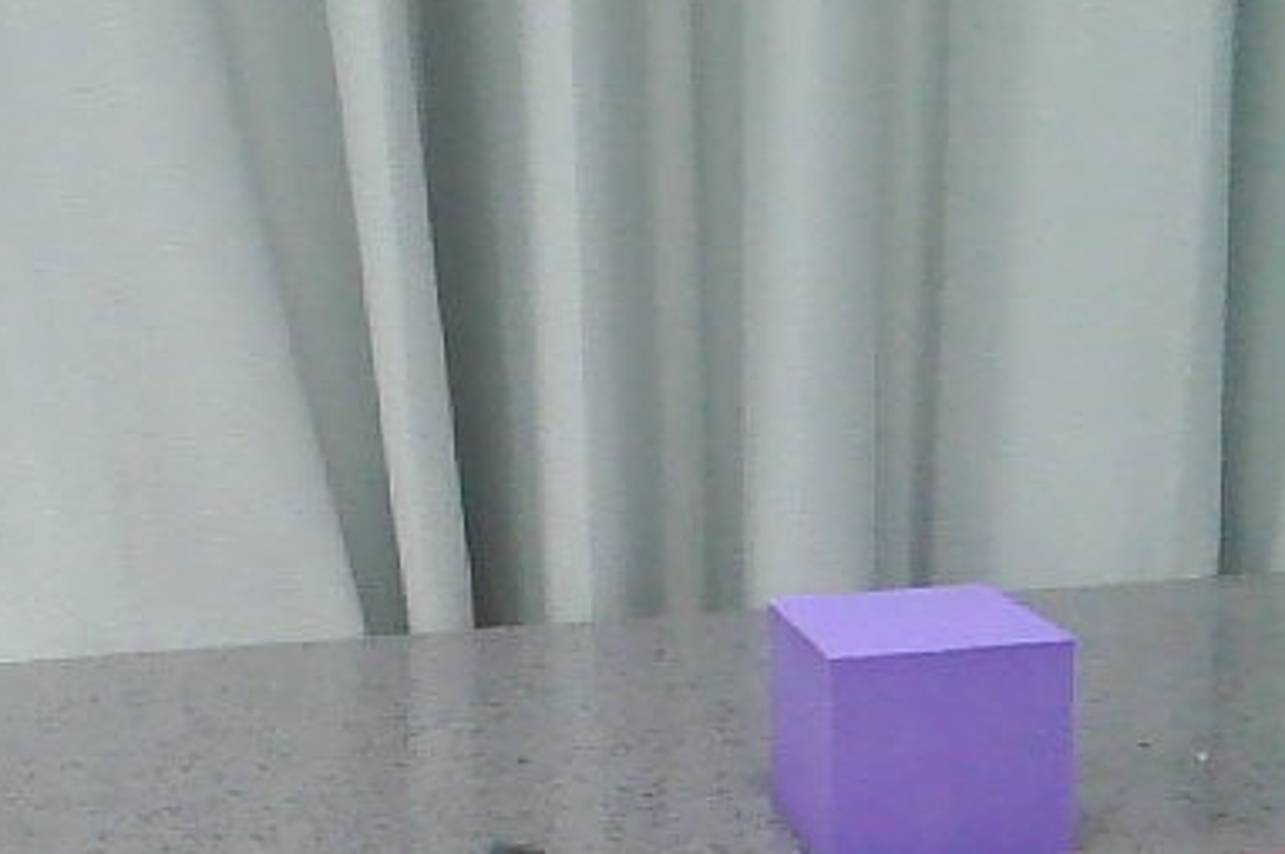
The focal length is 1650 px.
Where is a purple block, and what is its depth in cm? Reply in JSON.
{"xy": [923, 761], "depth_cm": 40.7}
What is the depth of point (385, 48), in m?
0.613
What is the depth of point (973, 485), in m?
0.693
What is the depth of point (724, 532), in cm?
69.6
